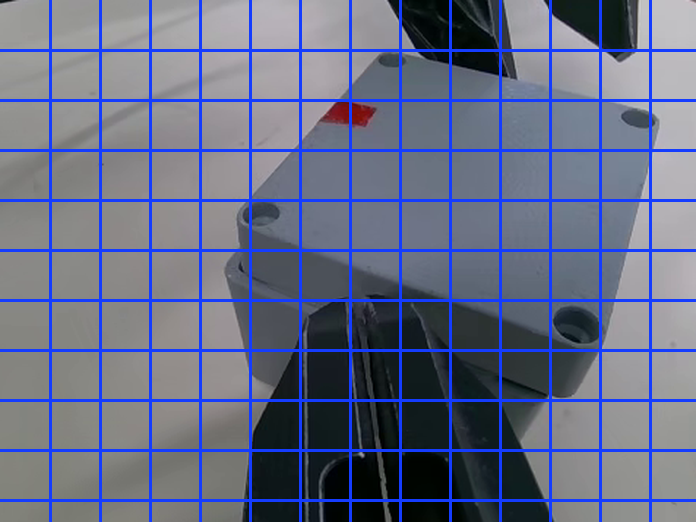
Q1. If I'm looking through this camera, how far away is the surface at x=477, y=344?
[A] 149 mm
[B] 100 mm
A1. [B]

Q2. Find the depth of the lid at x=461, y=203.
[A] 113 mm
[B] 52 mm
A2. [A]

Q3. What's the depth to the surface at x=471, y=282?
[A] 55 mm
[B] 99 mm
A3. [B]

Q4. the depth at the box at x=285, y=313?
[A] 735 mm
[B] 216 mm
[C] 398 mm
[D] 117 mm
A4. [D]

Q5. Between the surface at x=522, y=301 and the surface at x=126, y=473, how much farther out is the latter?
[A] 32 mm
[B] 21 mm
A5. [A]

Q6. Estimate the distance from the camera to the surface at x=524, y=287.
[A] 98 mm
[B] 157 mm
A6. [A]

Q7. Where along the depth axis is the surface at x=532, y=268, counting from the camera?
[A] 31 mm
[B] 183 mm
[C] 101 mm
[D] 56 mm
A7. [C]

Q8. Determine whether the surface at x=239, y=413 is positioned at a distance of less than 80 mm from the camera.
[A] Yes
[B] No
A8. [B]

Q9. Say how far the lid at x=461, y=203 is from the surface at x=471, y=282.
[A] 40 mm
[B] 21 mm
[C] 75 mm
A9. [B]

